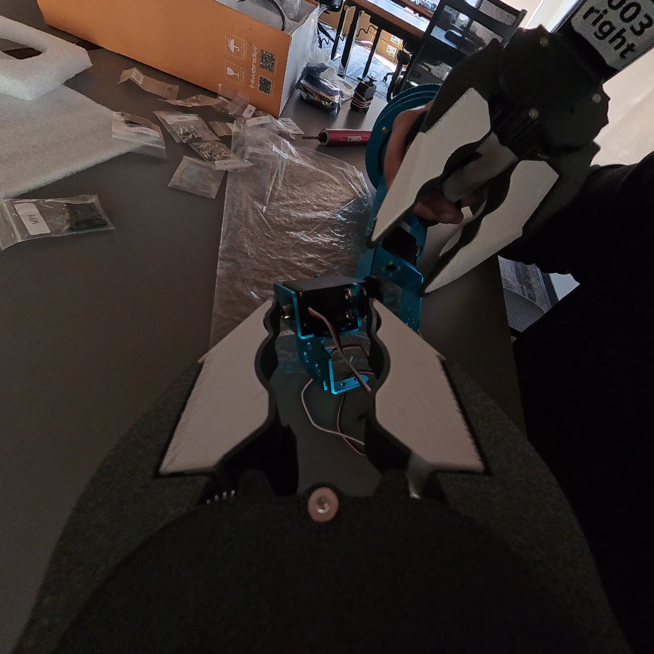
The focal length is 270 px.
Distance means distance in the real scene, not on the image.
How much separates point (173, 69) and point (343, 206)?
11.38 inches

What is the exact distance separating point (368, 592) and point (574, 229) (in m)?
0.44

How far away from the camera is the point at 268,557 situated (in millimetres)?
45

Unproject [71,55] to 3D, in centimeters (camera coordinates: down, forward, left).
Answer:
(-27.7, 28.0, 26.1)

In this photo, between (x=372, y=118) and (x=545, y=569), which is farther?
(x=372, y=118)

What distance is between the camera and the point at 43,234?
182 mm

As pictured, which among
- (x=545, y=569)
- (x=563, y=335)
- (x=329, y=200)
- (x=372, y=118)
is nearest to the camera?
(x=545, y=569)

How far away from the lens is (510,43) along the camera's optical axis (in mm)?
150

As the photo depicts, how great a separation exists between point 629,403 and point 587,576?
0.756 ft

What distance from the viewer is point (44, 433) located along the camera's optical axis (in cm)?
13.3

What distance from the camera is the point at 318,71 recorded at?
468 millimetres

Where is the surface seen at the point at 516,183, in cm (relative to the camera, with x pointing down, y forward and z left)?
(-8.0, 15.2, -10.5)

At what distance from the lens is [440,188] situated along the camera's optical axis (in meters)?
0.21

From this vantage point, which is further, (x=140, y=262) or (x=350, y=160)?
(x=350, y=160)

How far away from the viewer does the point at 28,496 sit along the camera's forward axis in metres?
0.12

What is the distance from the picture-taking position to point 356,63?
341.8cm

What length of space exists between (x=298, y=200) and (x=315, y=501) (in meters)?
0.30

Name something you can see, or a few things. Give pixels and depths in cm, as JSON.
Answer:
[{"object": "black servo", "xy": [327, 304], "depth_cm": 14.2}, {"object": "dark table", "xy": [106, 300], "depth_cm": 17.7}, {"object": "orange box", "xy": [170, 32], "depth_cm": 32.6}]
